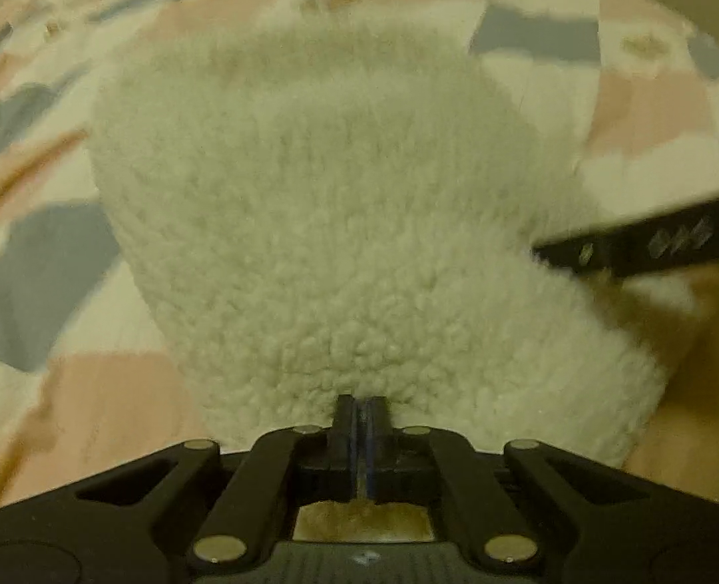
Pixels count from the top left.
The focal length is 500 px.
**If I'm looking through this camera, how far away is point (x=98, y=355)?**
Estimated at 21.5cm.

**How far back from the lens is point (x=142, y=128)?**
Somewhere near 20.3cm.

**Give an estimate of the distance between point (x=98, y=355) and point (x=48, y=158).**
Straight line: 21.8cm.

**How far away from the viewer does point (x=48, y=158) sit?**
The camera is 33.1cm from point (x=48, y=158).

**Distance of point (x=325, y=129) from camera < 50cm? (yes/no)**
Yes

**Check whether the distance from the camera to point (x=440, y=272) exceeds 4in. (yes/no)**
Yes

